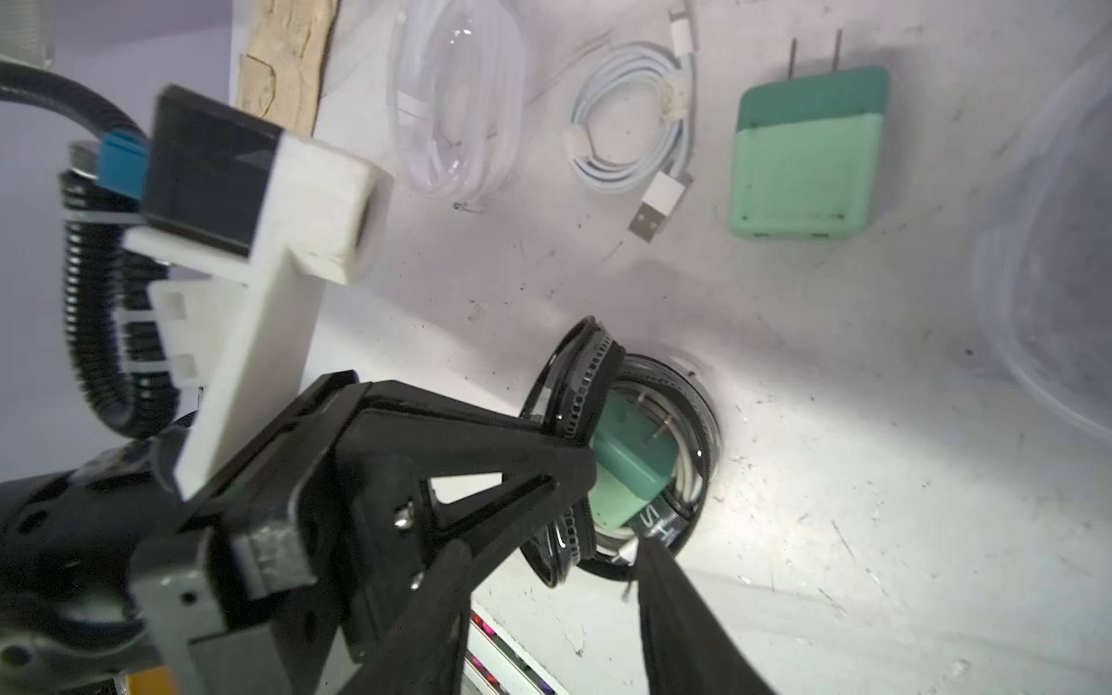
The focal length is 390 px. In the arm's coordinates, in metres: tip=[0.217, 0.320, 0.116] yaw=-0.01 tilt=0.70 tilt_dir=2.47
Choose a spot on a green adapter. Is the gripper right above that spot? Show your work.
Green adapter: pixel (808, 121)
Spot straight below the gripper: (649, 470)
Offset right in the image ≈ 0.048 m
Offset up in the image ≈ 0.114 m
Image right, in the arm's axes = (cos(yaw), sin(yaw)) = (cos(-0.01), sin(-0.01)) = (1.000, -0.010)
Image up, in the arm's axes = (-sin(yaw), cos(yaw)) = (0.010, 1.000)
Move = offset right × image right + offset up × image up = 0.048 × (1.000, -0.010) + 0.114 × (0.010, 1.000) = (0.049, 0.114) m
New position = tip + move = (0.217, 0.320) + (0.049, 0.114) = (0.266, 0.434) m
Length of the move = √(0.049² + 0.114²) = 0.124 m
Lined up (within 0.02 m)? 0.124 ≥ 0.02, so no
